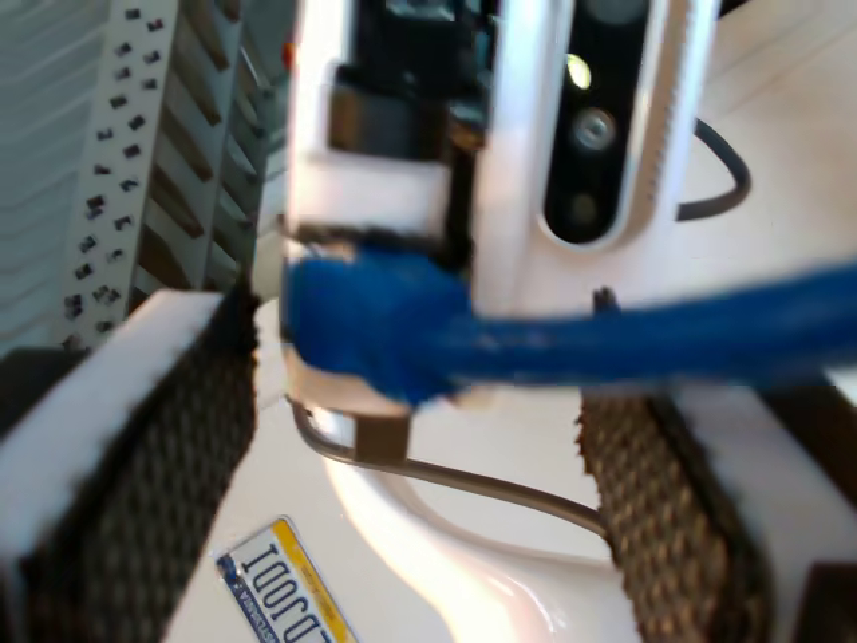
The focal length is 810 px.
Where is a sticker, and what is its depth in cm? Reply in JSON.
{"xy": [288, 583], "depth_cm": 130.2}
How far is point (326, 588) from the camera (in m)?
1.289
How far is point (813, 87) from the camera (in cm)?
154.0
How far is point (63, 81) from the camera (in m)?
3.319
